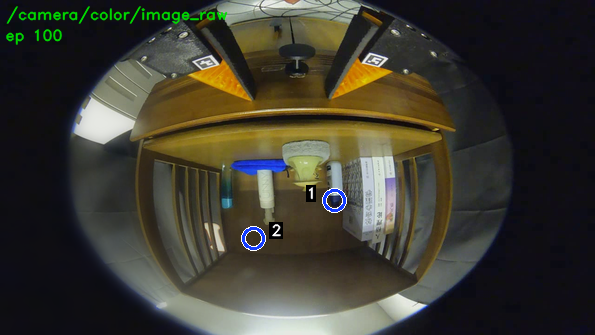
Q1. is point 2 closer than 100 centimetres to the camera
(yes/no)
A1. Yes

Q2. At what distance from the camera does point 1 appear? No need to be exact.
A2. Approximately 38 centimetres

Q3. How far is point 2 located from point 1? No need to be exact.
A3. Approximately 32 centimetres

